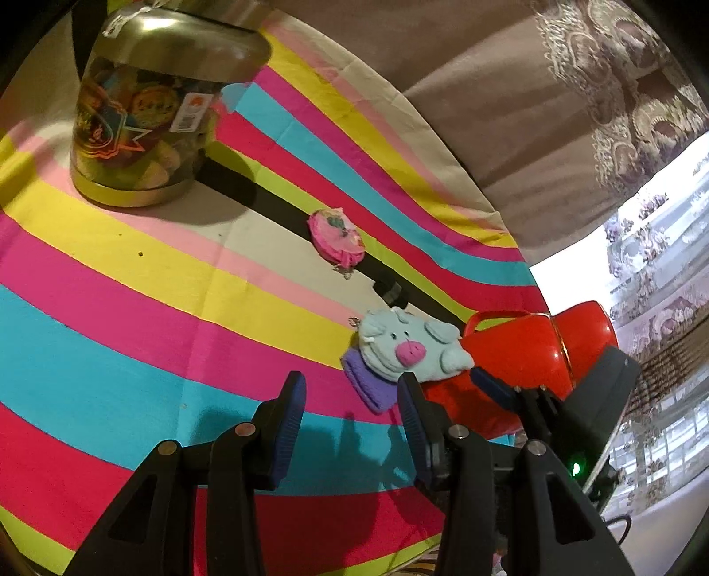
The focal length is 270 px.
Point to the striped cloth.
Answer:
[111,332]

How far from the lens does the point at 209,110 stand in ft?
0.409

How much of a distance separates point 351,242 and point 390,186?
24.4cm

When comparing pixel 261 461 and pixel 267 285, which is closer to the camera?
pixel 261 461

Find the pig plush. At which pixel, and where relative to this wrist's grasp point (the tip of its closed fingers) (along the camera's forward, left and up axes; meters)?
(408, 350), offset (0.091, -0.047, -0.003)

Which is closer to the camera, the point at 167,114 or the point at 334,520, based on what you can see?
the point at 167,114

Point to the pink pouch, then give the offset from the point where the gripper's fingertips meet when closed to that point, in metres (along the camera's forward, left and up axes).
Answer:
(337, 237), offset (0.159, 0.015, 0.107)

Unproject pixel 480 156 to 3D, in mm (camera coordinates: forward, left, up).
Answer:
(464, -268, 310)

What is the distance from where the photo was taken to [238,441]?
0.070 meters

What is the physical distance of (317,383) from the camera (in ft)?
0.691

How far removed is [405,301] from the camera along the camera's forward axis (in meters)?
0.336

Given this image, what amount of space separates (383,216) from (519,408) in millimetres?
378

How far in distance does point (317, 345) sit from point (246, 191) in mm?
174

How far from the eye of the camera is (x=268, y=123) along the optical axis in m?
0.316

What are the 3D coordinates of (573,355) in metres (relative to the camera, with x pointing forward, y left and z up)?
(0.198, -0.216, -0.049)

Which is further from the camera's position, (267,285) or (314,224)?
(314,224)

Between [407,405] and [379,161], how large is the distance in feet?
1.509

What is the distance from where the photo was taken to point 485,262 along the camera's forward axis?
1.906 feet

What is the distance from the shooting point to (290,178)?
12.47 inches

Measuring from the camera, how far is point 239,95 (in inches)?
5.65
